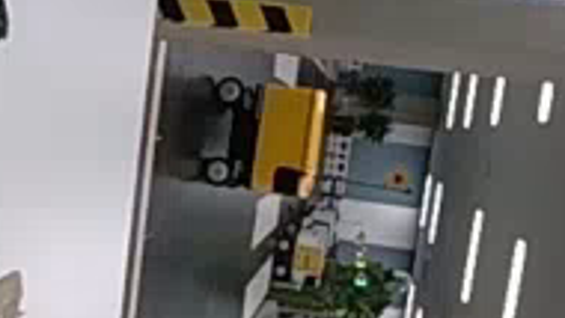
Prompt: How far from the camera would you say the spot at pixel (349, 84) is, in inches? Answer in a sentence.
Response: From the viewpoint of this photo, the spot at pixel (349, 84) is 509.7 inches away.

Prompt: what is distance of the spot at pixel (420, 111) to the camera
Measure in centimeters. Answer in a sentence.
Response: The camera sees the spot at pixel (420, 111) at a depth of 1280.8 centimeters.

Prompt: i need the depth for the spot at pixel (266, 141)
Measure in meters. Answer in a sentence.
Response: The range from the camera to the spot at pixel (266, 141) is 4.276 meters.

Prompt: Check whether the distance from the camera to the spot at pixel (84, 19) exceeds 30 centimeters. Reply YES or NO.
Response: YES

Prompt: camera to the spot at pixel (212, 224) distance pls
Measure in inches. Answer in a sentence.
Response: Seen from the camera, the spot at pixel (212, 224) lies at a depth of 192.7 inches.

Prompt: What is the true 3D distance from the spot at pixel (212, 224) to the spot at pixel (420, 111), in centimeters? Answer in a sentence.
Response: The actual distance between the spot at pixel (212, 224) and the spot at pixel (420, 111) is close to 866.5 centimeters.

